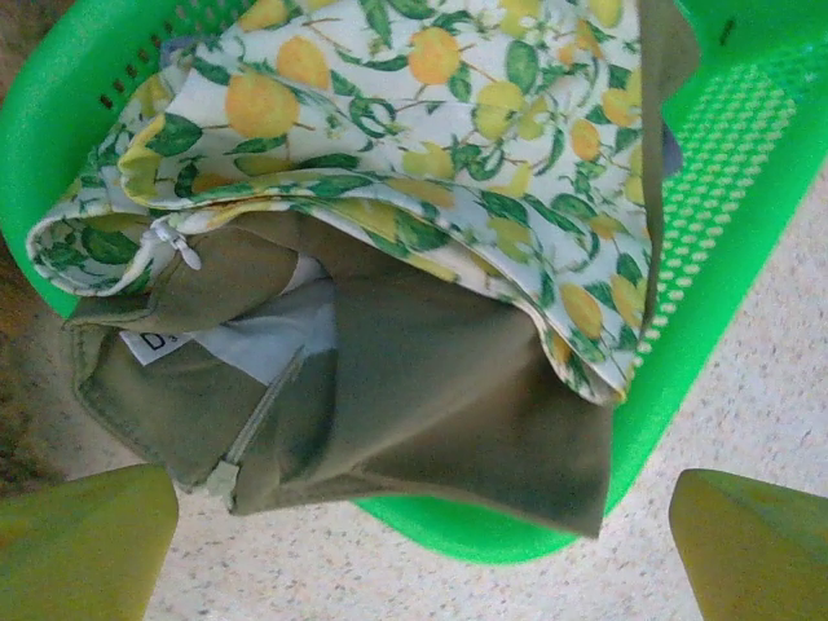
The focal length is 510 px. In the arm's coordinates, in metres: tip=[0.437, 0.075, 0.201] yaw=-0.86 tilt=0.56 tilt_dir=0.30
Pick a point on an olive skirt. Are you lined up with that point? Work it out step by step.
Olive skirt: at (414, 414)
Spot straight below the gripper: (376, 436)
Error right in the image ≈ 0.012 m
Error up in the image ≈ 0.005 m
Image right, in the arm's axes = (cos(yaw), sin(yaw)) = (cos(-0.86), sin(-0.86)) = (0.652, -0.758)
Image up, in the arm's axes = (-sin(yaw), cos(yaw)) = (0.758, 0.652)
Move = error right * image right + error up * image up = 0.012 * (0.652, -0.758) + 0.005 * (0.758, 0.652) = (0.012, -0.006) m
Target = tip + move = (0.437, 0.075) + (0.012, -0.006) = (0.449, 0.069) m
Length of the move = sqrt(0.012^2 + (-0.006)^2) = 0.013 m
Lined up (within 0.02 m)? 0.013 < 0.02, so yes
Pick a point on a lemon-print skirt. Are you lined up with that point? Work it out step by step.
Lemon-print skirt: at (427, 117)
Spot straight below the gripper: (376, 436)
Error right in the image ≈ 0.027 m
Error up in the image ≈ 0.116 m
Image right, in the arm's axes = (cos(yaw), sin(yaw)) = (cos(-0.86), sin(-0.86)) = (0.652, -0.758)
Image up, in the arm's axes = (-sin(yaw), cos(yaw)) = (0.758, 0.652)
Move = error right * image right + error up * image up = 0.027 * (0.652, -0.758) + 0.116 * (0.758, 0.652) = (0.106, 0.055) m
Target = tip + move = (0.437, 0.075) + (0.106, 0.055) = (0.543, 0.130) m
Length of the move = sqrt(0.106^2 + 0.055^2) = 0.119 m
Lined up (within 0.02 m)? 0.119 >= 0.02, so no
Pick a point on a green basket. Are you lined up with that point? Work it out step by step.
Green basket: at (738, 144)
Spot straight below the gripper: (376, 436)
Error right in the image ≈ 0.193 m
Error up in the image ≈ 0.125 m
Image right, in the arm's axes = (cos(yaw), sin(yaw)) = (cos(-0.86), sin(-0.86)) = (0.652, -0.758)
Image up, in the arm's axes = (-sin(yaw), cos(yaw)) = (0.758, 0.652)
Move = error right * image right + error up * image up = 0.193 * (0.652, -0.758) + 0.125 * (0.758, 0.652) = (0.221, -0.065) m
Target = tip + move = (0.437, 0.075) + (0.221, -0.065) = (0.658, 0.010) m
Length of the move = sqrt(0.221^2 + (-0.065)^2) = 0.230 m
Lined up (within 0.02 m)? 0.230 >= 0.02, so no
